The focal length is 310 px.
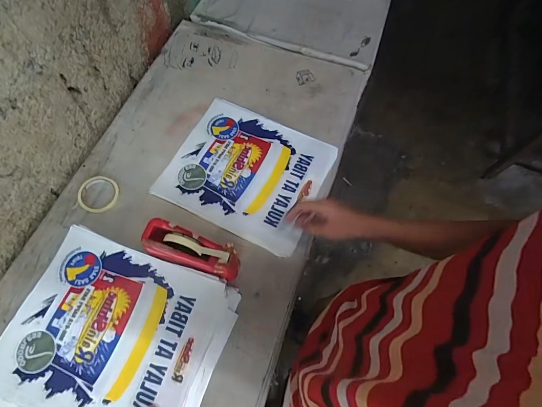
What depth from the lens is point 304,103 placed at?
890mm

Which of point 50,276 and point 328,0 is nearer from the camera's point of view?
point 50,276

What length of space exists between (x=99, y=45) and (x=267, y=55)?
1.564 feet

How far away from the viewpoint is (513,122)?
5.633 ft

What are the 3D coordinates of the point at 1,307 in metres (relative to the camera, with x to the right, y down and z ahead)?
(-0.578, 0.222, 0.617)

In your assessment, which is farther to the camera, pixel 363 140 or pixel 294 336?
pixel 363 140

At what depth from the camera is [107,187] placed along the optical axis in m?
0.749

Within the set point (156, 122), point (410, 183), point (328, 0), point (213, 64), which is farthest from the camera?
point (410, 183)

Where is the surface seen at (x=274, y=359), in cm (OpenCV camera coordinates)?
(0.4, 31.7, 64.8)

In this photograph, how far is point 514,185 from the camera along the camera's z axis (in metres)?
1.696

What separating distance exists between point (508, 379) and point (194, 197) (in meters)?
0.649

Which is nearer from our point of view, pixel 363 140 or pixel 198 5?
pixel 198 5

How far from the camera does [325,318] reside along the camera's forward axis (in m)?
0.617

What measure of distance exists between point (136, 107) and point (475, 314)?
883mm

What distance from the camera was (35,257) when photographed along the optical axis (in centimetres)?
66.8

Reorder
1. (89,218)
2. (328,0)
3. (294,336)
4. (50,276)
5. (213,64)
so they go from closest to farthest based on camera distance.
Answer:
(50,276) → (89,218) → (213,64) → (328,0) → (294,336)

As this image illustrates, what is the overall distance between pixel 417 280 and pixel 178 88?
792 mm

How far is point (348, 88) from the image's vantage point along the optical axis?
92.1 centimetres

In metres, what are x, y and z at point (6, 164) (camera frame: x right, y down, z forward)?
(-0.548, -0.081, 0.597)

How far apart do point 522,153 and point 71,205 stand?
1747mm

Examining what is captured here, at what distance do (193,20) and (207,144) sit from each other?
20.60 inches

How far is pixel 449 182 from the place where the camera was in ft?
5.693

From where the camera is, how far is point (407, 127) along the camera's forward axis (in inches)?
70.66
